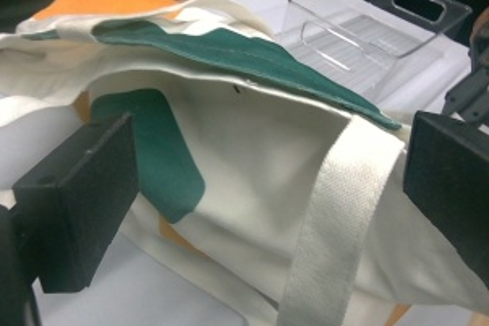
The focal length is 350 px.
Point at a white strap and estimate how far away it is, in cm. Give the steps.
Position in the image: (361, 154)
Edges: (305, 222), (362, 242)
Span in the image = sqrt((362 - 305)^2 + (242 - 222)^2) = 60 px
Physical span: about 2.1 cm
Distance = focal length * physical span / span in the image = 350 * 2.1 / 60 = 12.2 cm
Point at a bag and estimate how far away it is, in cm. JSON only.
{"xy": [271, 154], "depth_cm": 19.3}
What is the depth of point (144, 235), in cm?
25.8
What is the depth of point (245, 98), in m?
0.203
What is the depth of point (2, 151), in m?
0.299
